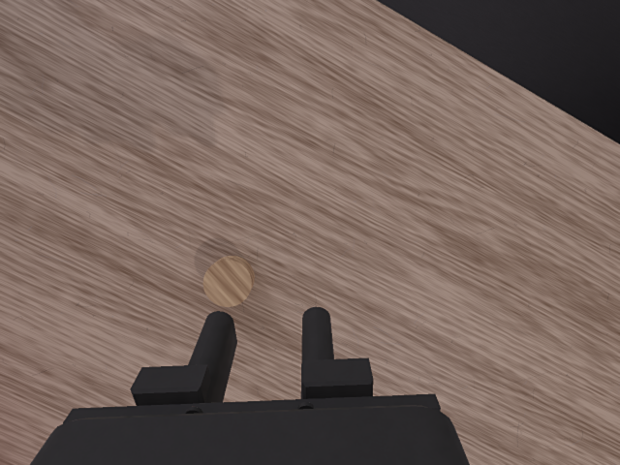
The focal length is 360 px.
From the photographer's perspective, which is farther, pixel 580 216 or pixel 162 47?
pixel 580 216

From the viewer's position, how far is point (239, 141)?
11.69 inches

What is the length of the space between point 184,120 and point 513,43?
3.634 feet

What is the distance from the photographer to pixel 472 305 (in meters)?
0.319

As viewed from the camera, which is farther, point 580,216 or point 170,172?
point 580,216

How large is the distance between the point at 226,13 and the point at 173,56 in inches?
2.16

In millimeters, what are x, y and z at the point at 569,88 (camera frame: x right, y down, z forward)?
(762, -423, 1049)

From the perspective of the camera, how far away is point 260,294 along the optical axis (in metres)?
0.308

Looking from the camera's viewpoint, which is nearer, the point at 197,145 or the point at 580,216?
the point at 197,145

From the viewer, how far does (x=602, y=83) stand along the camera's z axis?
105.3 centimetres

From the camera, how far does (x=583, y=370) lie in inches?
12.99

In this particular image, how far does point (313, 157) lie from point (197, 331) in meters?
0.180

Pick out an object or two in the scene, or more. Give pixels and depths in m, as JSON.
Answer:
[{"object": "cylinder", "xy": [229, 281], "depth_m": 0.283}]

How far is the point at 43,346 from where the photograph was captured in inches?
11.92

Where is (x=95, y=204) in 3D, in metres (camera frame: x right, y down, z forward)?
(-0.177, -0.023, 0.295)

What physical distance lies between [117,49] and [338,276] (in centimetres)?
25.8

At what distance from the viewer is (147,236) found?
0.983 ft

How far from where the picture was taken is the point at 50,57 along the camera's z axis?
28.4 cm
